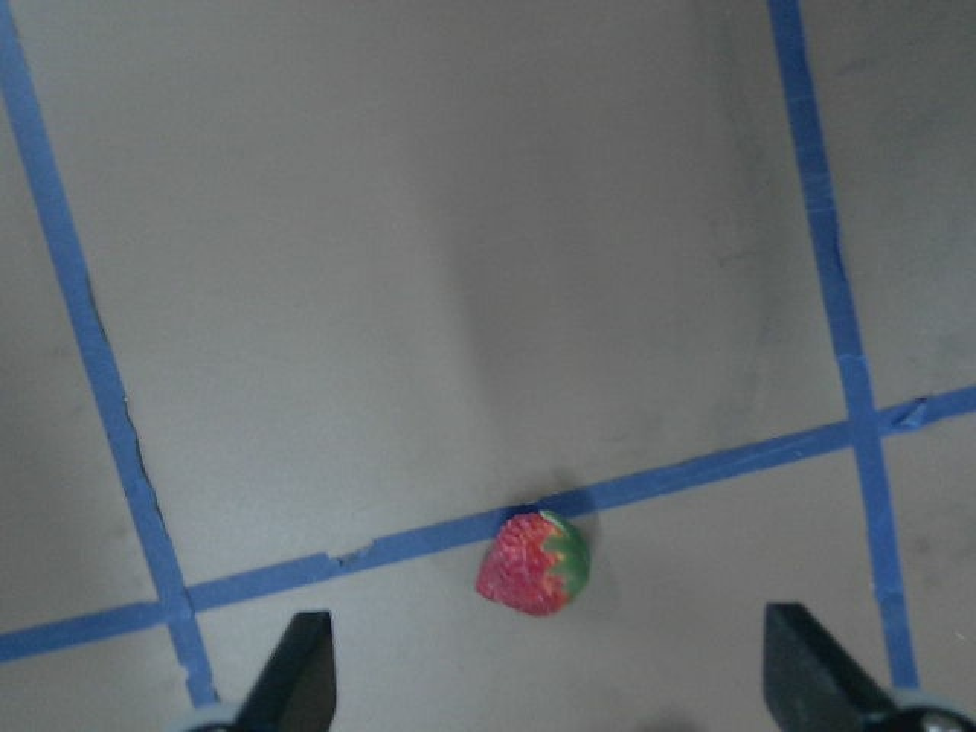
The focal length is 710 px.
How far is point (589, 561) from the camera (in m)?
0.228
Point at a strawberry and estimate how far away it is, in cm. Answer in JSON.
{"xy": [534, 563], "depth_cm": 21.9}
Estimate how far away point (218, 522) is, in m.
0.239
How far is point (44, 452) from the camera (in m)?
0.233
